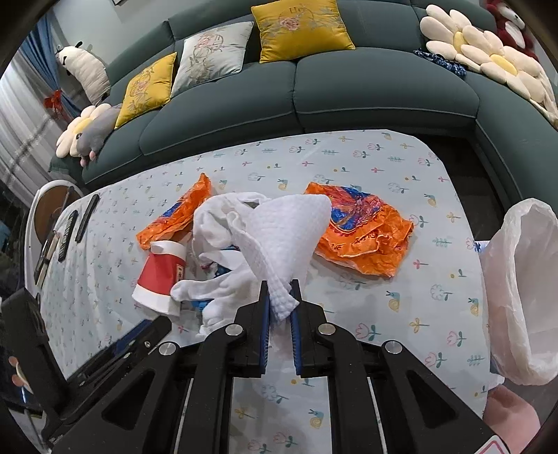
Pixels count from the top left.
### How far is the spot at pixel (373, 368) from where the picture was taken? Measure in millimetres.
63 millimetres.

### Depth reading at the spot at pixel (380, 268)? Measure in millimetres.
189 millimetres.

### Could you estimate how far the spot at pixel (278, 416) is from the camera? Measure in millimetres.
150 millimetres.

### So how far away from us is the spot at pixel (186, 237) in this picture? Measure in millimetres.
277 millimetres.

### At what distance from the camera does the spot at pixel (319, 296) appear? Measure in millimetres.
203 millimetres.

